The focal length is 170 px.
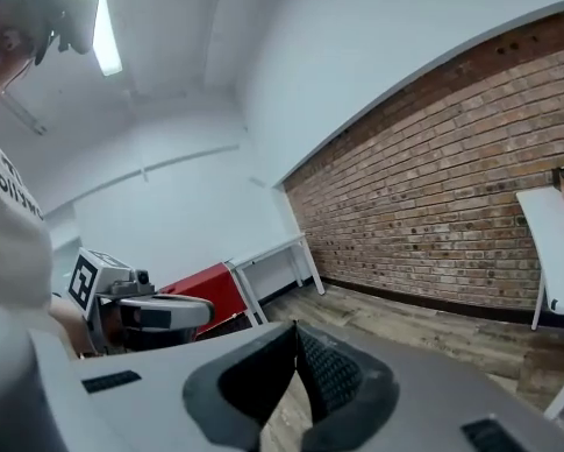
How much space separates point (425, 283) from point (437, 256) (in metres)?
0.247

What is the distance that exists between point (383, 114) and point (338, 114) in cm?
29.0

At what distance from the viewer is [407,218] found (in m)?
0.988

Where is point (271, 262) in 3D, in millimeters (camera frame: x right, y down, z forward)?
(-141, 480, 2274)

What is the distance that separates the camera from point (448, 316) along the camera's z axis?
0.793m

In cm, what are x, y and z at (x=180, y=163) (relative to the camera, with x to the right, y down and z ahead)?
(-124.0, -76.3, 197.1)

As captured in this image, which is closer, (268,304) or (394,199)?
(394,199)

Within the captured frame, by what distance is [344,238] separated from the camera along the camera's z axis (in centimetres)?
159.3

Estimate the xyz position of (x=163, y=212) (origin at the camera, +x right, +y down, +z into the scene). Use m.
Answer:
(-1.375, -0.164, 1.860)

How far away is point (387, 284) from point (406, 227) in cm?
56.1

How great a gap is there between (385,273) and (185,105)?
3.064 metres

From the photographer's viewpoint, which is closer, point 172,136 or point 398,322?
point 398,322

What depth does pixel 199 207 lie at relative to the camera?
2010 mm

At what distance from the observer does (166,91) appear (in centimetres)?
186.7

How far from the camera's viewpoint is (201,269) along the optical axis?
6.385ft

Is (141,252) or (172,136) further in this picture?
(172,136)

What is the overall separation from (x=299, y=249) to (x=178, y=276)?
152.5 centimetres

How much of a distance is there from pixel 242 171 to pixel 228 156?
0.890 feet

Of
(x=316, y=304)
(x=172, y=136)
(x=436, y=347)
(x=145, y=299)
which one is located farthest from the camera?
(x=172, y=136)

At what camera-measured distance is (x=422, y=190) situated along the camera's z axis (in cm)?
84.8

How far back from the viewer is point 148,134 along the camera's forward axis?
183.3 centimetres

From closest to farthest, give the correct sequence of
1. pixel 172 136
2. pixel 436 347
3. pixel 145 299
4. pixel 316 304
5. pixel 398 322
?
pixel 145 299 → pixel 436 347 → pixel 398 322 → pixel 316 304 → pixel 172 136

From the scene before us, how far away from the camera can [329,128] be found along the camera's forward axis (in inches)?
45.59
